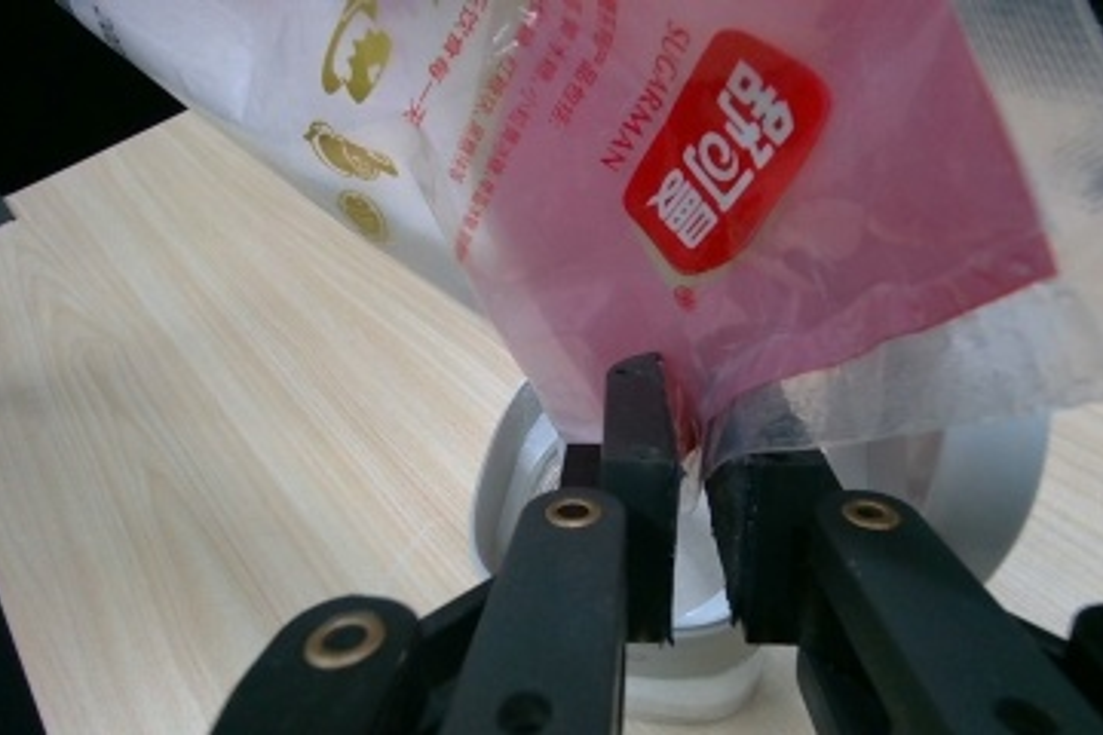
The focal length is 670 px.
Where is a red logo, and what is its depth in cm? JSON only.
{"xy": [733, 142], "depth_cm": 7.3}
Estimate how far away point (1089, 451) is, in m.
0.26
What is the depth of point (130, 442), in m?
0.32
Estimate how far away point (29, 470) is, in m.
0.31
